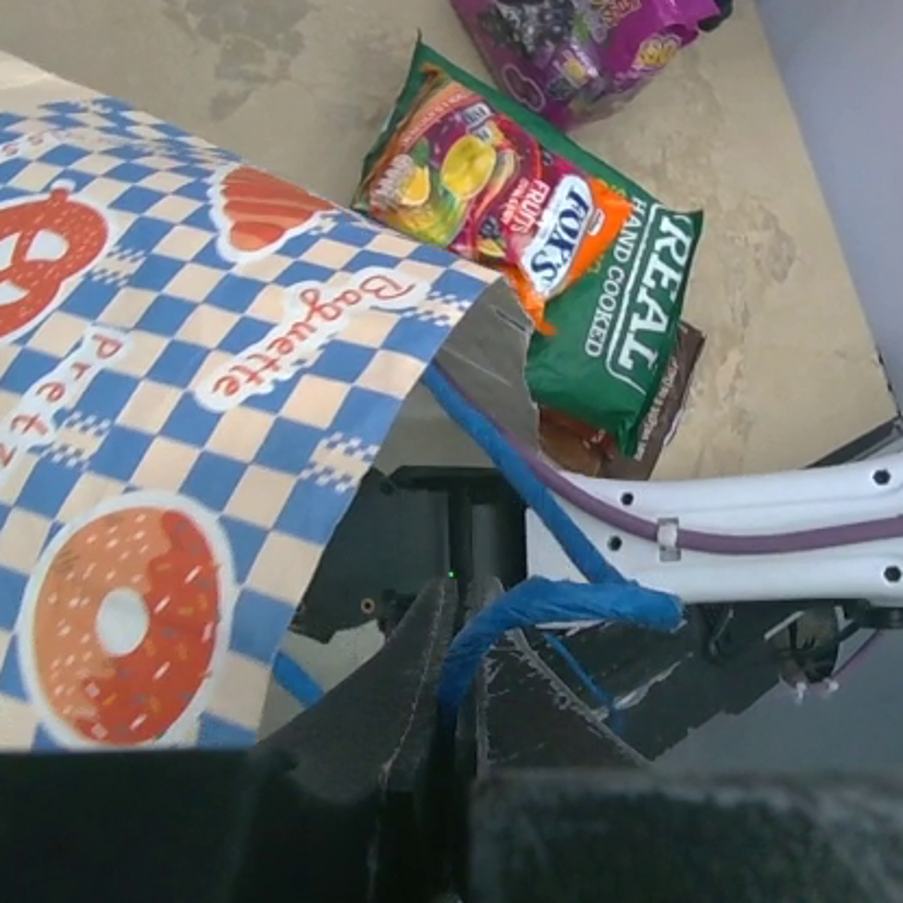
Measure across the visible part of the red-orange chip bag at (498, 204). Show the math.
Physical size ≈ 14.9 cm
Edges: (391, 134), (590, 264)
Size in the image = sqrt((590 - 391)^2 + (264 - 134)^2) = 238 px
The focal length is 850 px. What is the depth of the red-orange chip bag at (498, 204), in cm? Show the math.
Distance from the camera = focal length * physical size / size in the image = 850 * 14.9 / 238 = 53.2 cm
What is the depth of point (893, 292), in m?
0.855
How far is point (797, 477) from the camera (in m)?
0.309
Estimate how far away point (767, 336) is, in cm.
75.4
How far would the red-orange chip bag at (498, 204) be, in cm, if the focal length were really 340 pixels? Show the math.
Distance from the camera = focal length * physical size / size in the image = 340 * 14.9 / 238 = 21.3 cm
